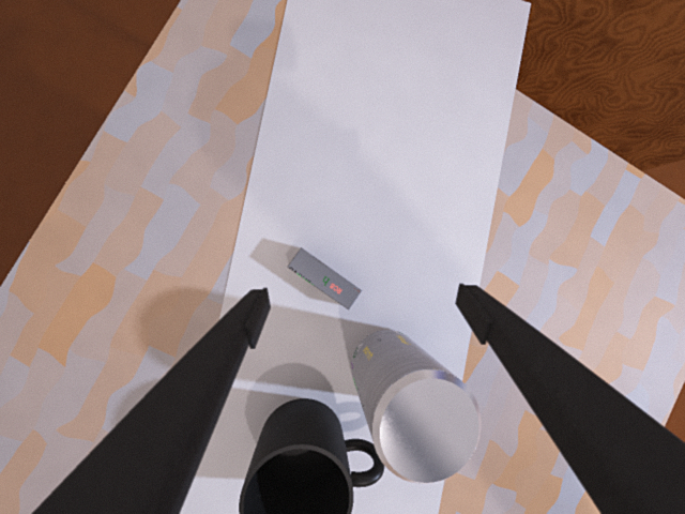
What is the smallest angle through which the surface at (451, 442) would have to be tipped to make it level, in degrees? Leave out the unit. 0
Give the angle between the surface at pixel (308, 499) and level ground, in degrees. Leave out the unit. 89
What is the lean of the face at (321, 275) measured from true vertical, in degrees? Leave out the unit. 90
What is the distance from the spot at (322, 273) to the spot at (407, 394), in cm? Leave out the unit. 12.5
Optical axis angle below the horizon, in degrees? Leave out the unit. 84
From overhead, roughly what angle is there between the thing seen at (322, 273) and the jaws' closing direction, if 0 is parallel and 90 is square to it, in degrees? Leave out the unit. 37
